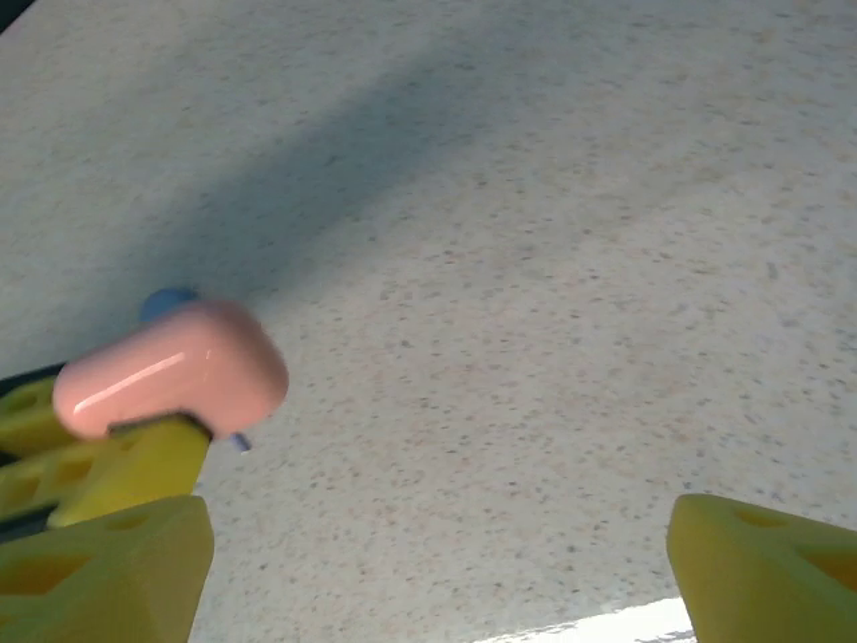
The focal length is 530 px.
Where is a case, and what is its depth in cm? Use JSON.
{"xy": [174, 369], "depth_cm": 14.3}
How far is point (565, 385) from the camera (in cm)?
27.7
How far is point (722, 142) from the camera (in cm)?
25.3
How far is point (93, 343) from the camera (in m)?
0.416
